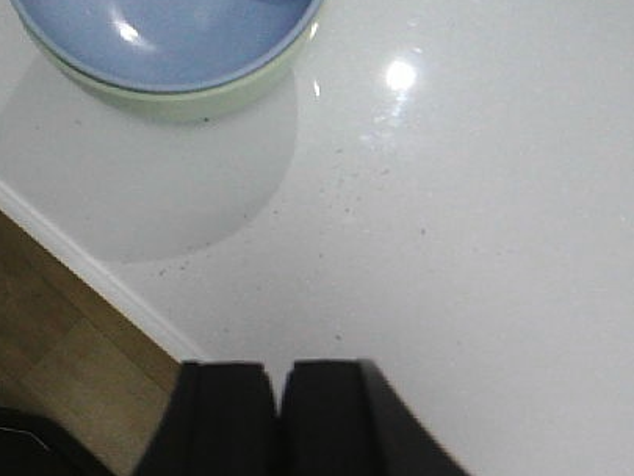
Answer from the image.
Query: camera to pixel 152,188 distance pls
(Unit: millimetres)
Result: 342 mm.
Query: Pixel 16,281 and pixel 152,188: distance (millimetres)?
Result: 831 mm.
Query: What's the z-distance of pixel 453,240 from the camera (millimetres)?
Result: 342 mm.
Query: Is pixel 332,227 further away from the camera than pixel 16,281?
Result: No.
Query: how far is it pixel 374,298 to pixel 251,227
(Unit: millimetres)
Result: 62 mm.
